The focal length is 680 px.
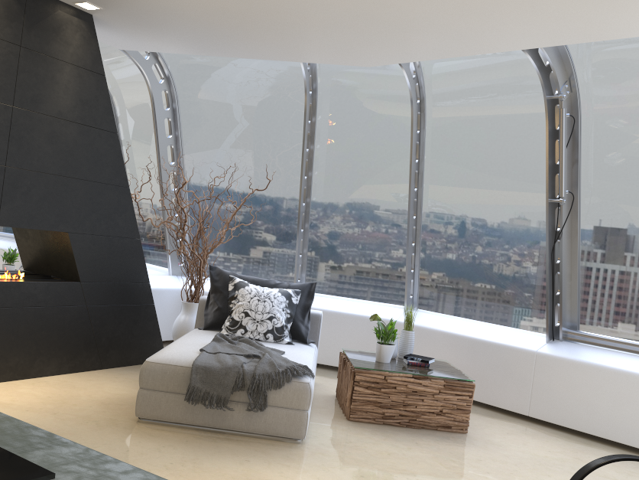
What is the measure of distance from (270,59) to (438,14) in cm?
207

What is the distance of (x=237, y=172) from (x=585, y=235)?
3.70 meters

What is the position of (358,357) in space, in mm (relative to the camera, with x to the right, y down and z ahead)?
(331, 983, 5695)

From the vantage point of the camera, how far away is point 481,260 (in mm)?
6811

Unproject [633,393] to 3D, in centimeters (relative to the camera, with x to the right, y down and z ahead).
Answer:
(249, 121, 540)

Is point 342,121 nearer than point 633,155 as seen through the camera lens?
No

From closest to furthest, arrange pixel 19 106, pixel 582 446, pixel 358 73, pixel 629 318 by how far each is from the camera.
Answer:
pixel 19 106, pixel 582 446, pixel 629 318, pixel 358 73

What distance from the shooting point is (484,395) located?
6281 millimetres

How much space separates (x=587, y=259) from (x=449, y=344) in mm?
1503

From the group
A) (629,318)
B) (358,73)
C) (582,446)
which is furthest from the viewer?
(358,73)

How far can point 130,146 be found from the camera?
7090 millimetres

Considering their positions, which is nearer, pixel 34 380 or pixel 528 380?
pixel 34 380

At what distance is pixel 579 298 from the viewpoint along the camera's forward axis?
6163 millimetres

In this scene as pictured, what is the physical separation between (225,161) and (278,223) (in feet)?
2.98

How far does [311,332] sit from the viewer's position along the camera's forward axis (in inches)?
247

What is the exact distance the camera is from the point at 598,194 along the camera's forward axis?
231 inches

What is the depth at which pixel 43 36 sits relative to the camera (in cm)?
502

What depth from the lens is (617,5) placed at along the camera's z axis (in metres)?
3.90

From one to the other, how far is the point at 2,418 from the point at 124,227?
2.13 metres

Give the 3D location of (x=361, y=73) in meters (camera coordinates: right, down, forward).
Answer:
(0.43, -1.67, 6.82)

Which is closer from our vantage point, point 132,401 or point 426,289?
point 132,401

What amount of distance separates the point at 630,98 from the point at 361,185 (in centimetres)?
279

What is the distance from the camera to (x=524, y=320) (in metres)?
6.60
